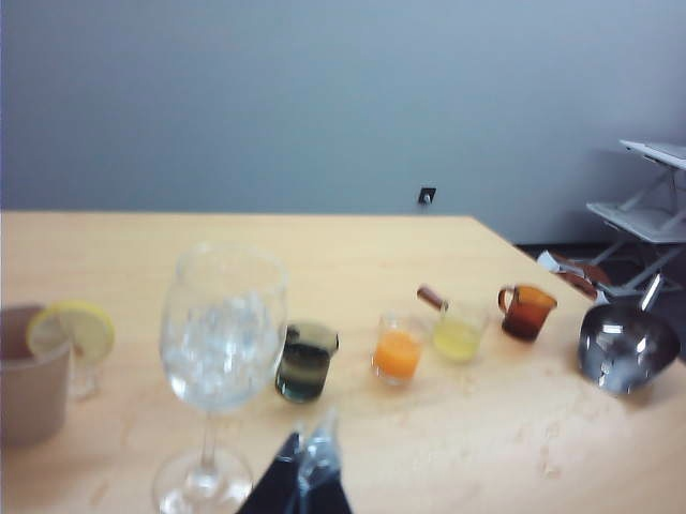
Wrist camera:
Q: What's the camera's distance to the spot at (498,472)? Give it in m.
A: 0.46
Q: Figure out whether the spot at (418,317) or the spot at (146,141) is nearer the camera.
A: spot at (418,317)
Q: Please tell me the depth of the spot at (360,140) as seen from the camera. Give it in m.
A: 2.20
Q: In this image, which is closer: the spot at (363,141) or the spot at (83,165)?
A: spot at (83,165)
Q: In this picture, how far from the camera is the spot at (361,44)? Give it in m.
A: 1.98
